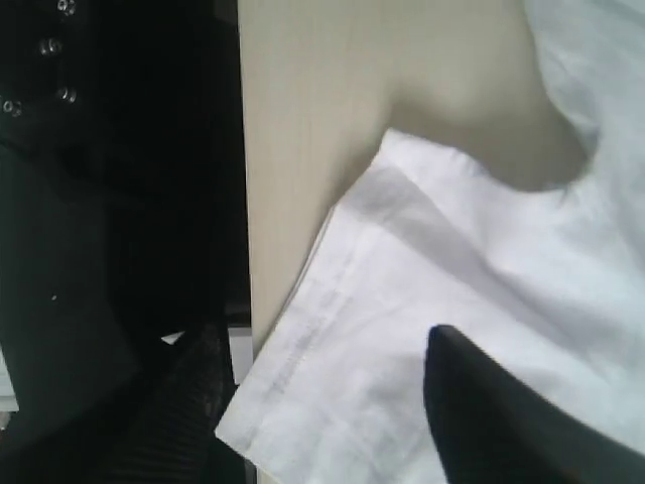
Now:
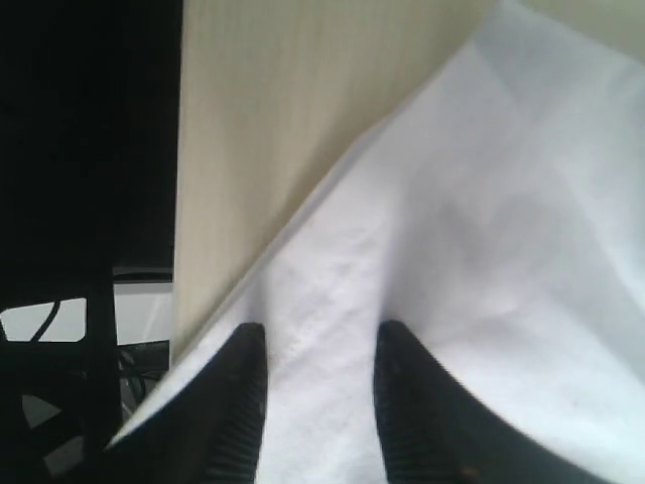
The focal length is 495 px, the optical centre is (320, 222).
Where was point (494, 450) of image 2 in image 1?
on the gripper
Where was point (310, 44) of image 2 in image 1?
[294, 156]
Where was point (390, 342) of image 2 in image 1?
on the gripper
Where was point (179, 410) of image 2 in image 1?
on the gripper
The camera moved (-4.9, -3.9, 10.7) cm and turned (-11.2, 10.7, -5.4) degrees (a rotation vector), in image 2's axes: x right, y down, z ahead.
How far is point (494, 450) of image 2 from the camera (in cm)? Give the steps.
Match in image 1: it moves with the camera, so can't triangulate
Estimated depth ≈ 6.9 cm
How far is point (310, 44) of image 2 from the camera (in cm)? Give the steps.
Match in image 1: (294, 156)
Lens distortion: small
Without the rotation = (294, 156) rotated by (11.2, -10.7, 5.4) degrees = (207, 43)
Shift in x = 207 - 310 = -103 px
Pixels from centre = 207 - 320 = -113 px
Depth = (focal length × move right - pixels from centre × move ahead) / shift = (495 × (-4.9) - (-113) × 10.7) / (-103) = (-2425.5 - (-1209.1)) / (-103) = -1216.4 / (-103) = 11.8 cm
